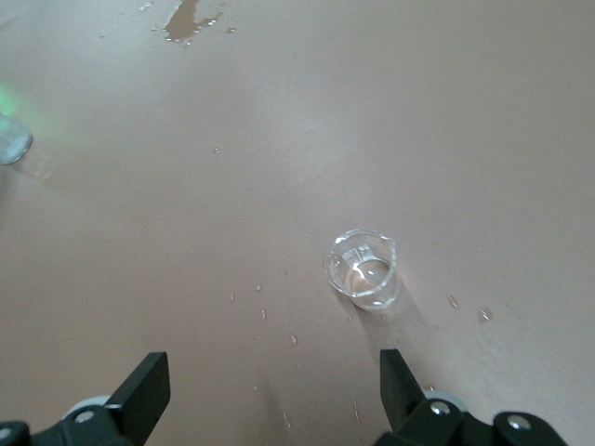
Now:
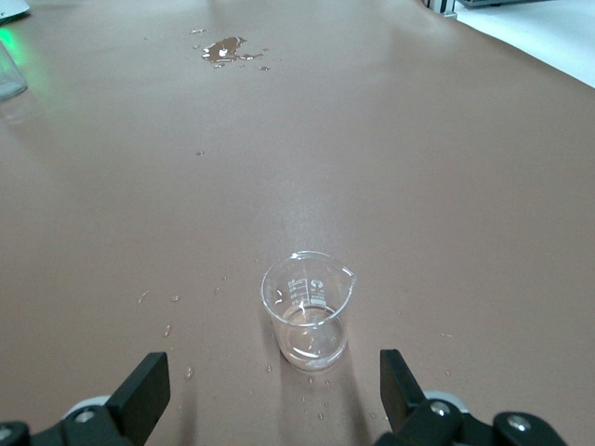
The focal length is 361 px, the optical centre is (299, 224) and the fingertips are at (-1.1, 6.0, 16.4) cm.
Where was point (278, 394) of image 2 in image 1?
[364, 335]
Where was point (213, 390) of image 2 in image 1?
[316, 346]
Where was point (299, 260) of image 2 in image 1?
[345, 240]
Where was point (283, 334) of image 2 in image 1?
[351, 294]
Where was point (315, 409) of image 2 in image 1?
[394, 336]
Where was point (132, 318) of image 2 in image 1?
[233, 313]
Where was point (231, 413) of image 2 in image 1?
[336, 357]
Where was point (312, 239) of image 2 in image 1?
[346, 201]
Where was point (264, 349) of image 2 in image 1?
[341, 305]
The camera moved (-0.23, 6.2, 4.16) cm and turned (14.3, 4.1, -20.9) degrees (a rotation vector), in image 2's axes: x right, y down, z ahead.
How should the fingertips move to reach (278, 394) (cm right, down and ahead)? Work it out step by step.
Match in image 1: (364, 335)
Lens distortion: small
Without the rotation = (364, 335) rotated by (-14.3, -4.1, 20.9) degrees = (278, 455)
Disparity in y = 455 - 394 = 61 px
Pixels from centre = 455 - 224 = 231 px
Depth = (focal length * move down - pixels from centre * move ahead) / disparity = (361 * 6.2 - 231 * 4.16) / 61 = (2238.2 - 960.96) / 61 = 1277.24 / 61 = 20.9 cm
Right of the camera = (x - centre x) * depth / focal length = (278 - 299) * 20.9 / 361 = -1.2 cm
Down from the camera = (y - centre y) * depth / focal length = (394 - 224) * 20.9 / 361 = 9.8 cm
Offset = (right, down, depth) - fingertips = (-1.2, 9.8, 20.9) - (-1.1, 6.0, 16.4) = (-0.1, 3.8, 4.5) cm
Would closing now pinch that exact spot? no
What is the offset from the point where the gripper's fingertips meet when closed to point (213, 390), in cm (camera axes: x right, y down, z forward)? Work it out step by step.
Match in image 1: (316, 346)
Lens distortion: small
Without the rotation = (316, 346) rotated by (-14.3, -4.1, 20.9) degrees = (223, 449)
Disparity in y = 449 - 390 = 59 px
Pixels from centre = 449 - 224 = 225 px
Depth = (focal length * move down - pixels from centre * move ahead) / disparity = (361 * 6.2 - 225 * 4.16) / 59 = (2238.2 - 936) / 59 = 1302.2 / 59 = 22.1 cm
Right of the camera = (x - centre x) * depth / focal length = (213 - 299) * 22.1 / 361 = -5.3 cm
Down from the camera = (y - centre y) * depth / focal length = (390 - 224) * 22.1 / 361 = 10.2 cm
Offset = (right, down, depth) - fingertips = (-5.3, 10.2, 22.1) - (-1.1, 6.0, 16.4) = (-4.2, 4.2, 5.7) cm
Would closing now pinch that exact spot? no
